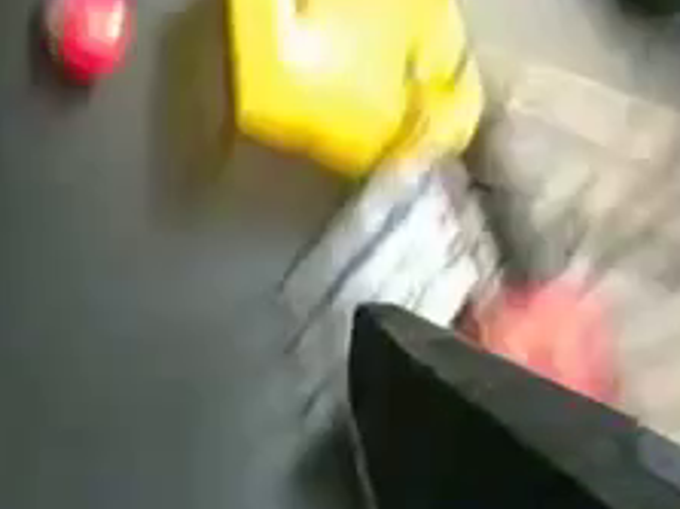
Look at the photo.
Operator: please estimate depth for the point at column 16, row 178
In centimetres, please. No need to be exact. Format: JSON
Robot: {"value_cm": 38}
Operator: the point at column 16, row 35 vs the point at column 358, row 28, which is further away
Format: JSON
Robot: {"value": "point at column 358, row 28"}
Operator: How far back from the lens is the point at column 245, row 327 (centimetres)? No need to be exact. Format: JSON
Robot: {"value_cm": 42}
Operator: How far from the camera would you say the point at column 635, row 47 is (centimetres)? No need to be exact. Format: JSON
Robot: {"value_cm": 327}
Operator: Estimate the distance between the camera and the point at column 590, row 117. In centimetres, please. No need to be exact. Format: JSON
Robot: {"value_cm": 271}
